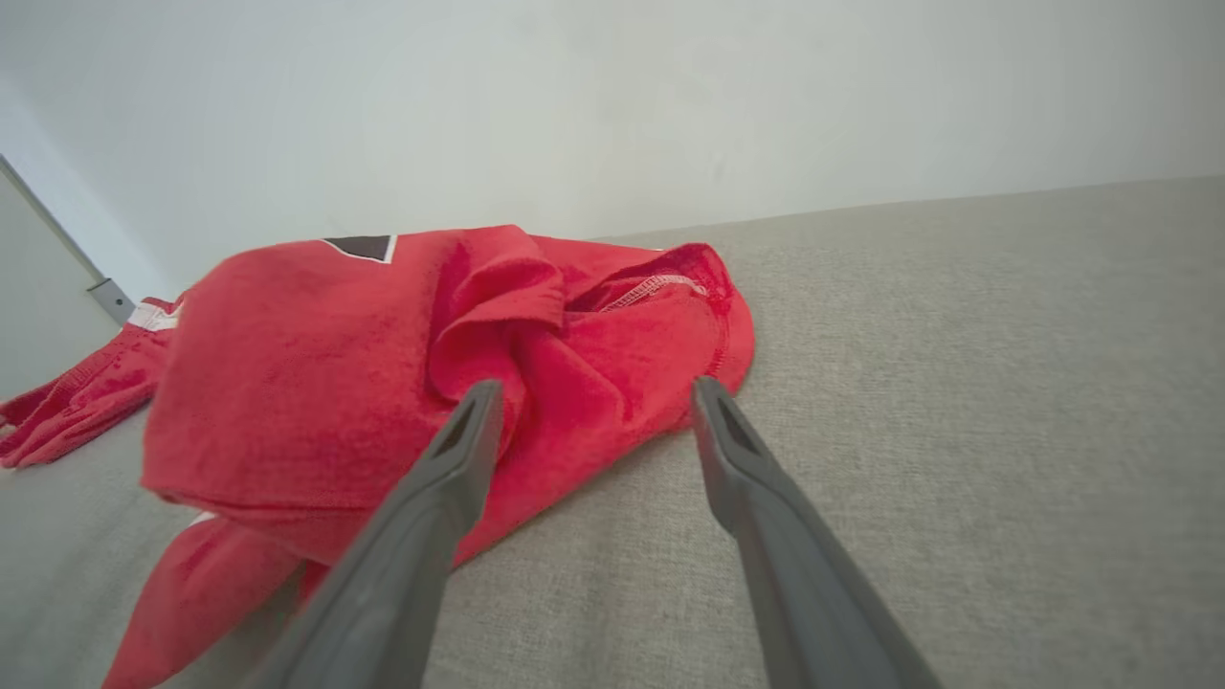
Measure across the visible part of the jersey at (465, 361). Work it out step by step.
Physical span ≈ 23.7 cm
Opposite edges: (148, 489), (721, 259)
Span in pixels = √((721 − 148)² + (489 − 259)²) = 617 px
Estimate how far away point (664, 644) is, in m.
0.139
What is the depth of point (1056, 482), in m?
0.142
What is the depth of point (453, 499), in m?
0.084
